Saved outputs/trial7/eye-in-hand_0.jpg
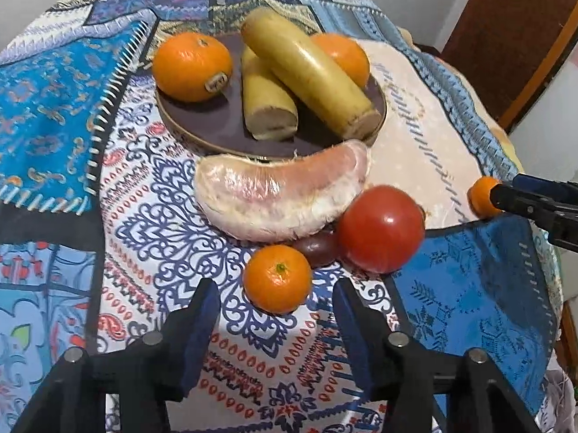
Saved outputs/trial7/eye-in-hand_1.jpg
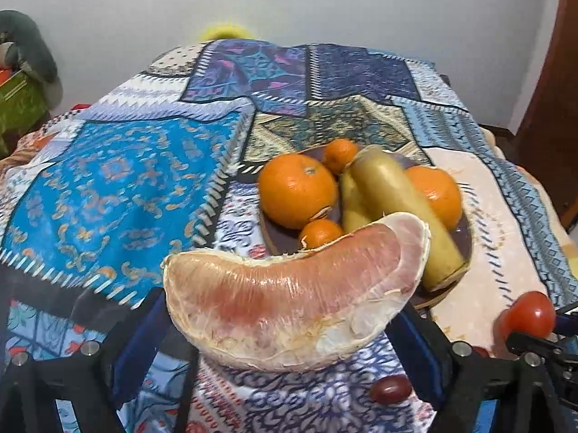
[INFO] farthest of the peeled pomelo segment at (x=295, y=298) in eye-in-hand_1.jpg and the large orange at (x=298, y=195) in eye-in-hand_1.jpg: The large orange
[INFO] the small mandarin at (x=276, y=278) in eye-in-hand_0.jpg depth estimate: 12.6 cm
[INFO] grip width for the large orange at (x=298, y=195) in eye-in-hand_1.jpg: 5.9 cm
